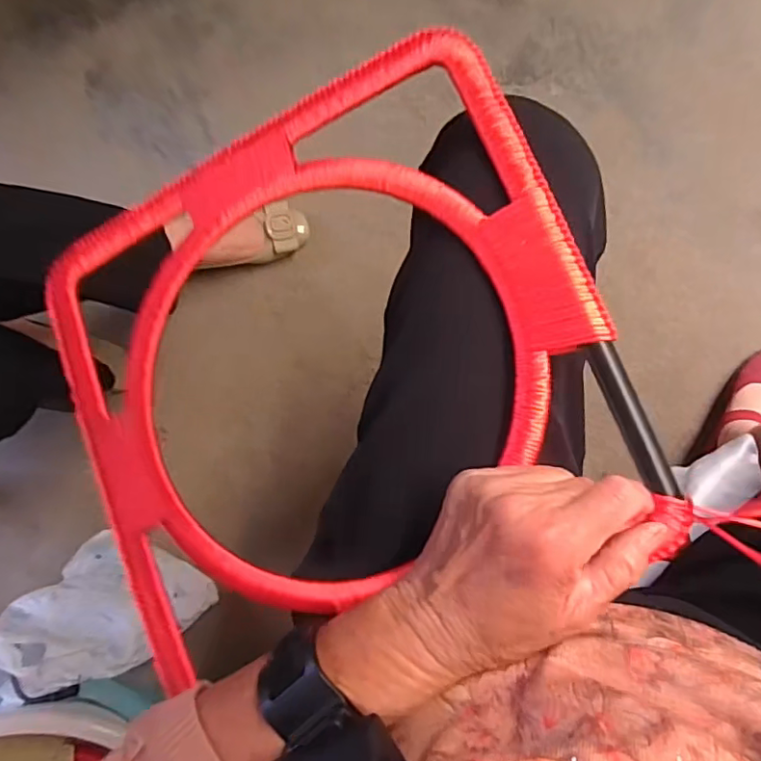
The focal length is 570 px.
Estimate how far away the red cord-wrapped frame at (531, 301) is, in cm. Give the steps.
Edges: (86, 453), (583, 255)
Physical size: about 32.2 cm
Apparent size = sqrt((583 - 86)^2 + (453 - 255)^2) = 535 px
Depth = focal length * physical size / apparent size = 570 * 32.2 / 535 = 34.3 cm
